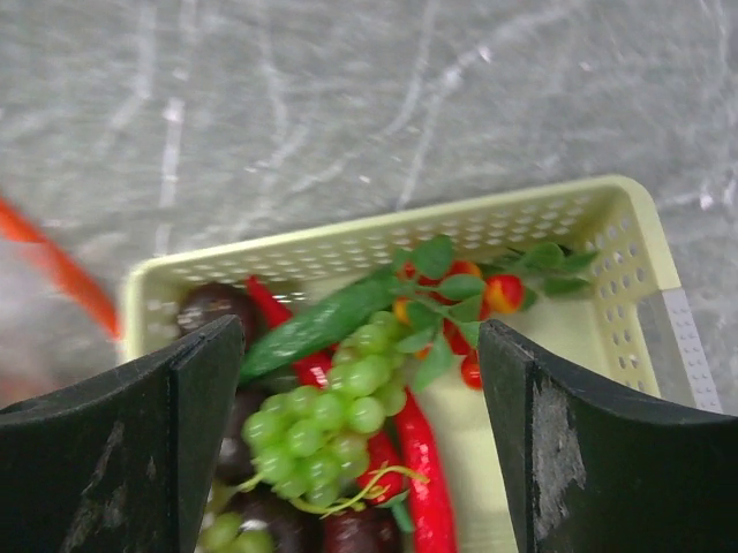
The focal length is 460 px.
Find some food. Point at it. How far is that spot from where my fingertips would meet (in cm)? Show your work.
Where the fingertips would meet: at (368, 324), depth ≈ 14.9 cm
Food: at (367, 530), depth ≈ 24.8 cm
Ahead = object depth - fingertip depth = 24.8 - 14.9 = 9.9 cm
Right of the fingertips ≈ -0.3 cm
Down from the fingertips ≈ 12.5 cm
Total distance = √(ahead² + right² + down²) = √(9.9² + (-0.3)² + 12.5²) = 15.9 cm
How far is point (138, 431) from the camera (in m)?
0.09
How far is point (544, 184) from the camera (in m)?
0.33
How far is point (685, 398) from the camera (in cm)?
21.6
